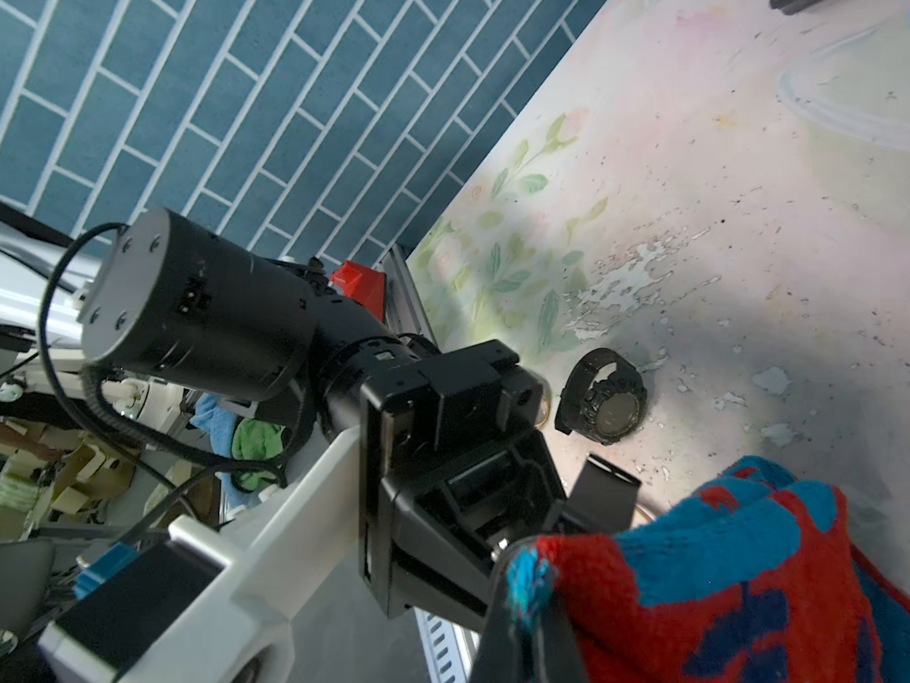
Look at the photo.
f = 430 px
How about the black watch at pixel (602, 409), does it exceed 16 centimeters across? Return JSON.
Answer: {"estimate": false}
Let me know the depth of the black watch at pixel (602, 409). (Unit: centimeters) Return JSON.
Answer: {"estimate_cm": 33.7}
